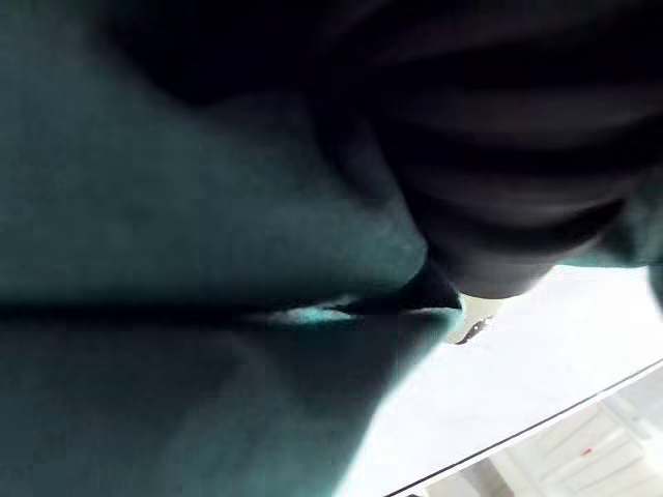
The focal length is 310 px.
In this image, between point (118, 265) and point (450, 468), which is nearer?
point (118, 265)

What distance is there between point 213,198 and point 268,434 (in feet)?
0.16

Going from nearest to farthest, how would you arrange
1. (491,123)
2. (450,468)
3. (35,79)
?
(35,79), (491,123), (450,468)

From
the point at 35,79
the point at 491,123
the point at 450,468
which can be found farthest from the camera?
the point at 450,468

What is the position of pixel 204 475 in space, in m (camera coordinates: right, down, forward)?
(-0.025, 0.041, 0.058)

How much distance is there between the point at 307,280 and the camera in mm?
69

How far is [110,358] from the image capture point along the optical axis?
1.94 inches

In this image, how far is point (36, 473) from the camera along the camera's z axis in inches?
1.74

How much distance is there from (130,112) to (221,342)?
0.04 meters

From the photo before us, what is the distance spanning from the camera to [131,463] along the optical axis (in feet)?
0.17

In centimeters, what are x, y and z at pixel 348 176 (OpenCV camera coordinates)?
(0.2, -1.7, 6.5)

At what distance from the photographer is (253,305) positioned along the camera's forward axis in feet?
0.21

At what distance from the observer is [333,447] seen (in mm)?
75

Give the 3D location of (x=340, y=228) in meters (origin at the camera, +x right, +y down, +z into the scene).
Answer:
(0.000, -0.006, 0.065)

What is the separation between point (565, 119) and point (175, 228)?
0.07 meters

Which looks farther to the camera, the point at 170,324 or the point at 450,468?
the point at 450,468

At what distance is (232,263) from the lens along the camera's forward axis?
0.06m

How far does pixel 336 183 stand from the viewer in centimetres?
6.1

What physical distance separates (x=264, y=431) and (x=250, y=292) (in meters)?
0.03

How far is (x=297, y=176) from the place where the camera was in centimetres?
5.8

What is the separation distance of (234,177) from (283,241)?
0.049 feet

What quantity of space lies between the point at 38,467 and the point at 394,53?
8.6 cm
